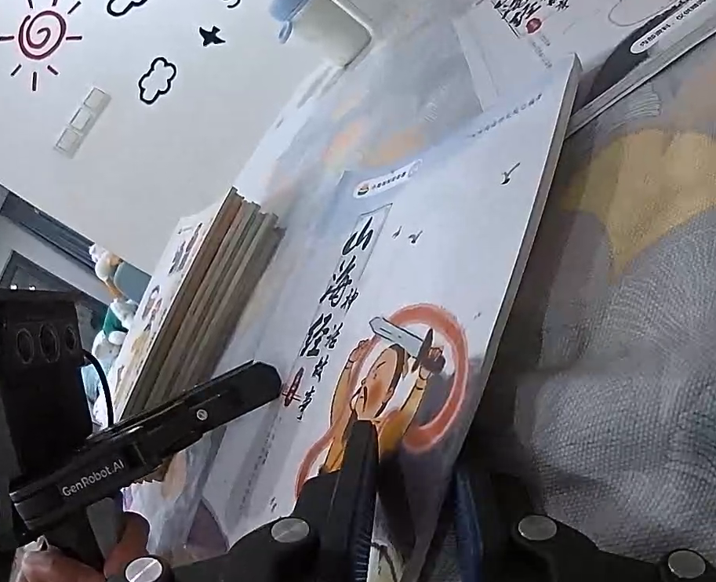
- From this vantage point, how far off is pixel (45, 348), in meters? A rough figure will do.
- 0.22 m
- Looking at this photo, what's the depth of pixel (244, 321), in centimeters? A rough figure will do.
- 33 cm
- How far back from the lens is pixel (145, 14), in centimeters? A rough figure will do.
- 147 cm
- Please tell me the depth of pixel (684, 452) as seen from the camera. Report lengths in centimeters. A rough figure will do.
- 7 cm
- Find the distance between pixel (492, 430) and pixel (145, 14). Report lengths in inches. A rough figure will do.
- 76 in
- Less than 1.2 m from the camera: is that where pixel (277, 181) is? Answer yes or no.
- yes
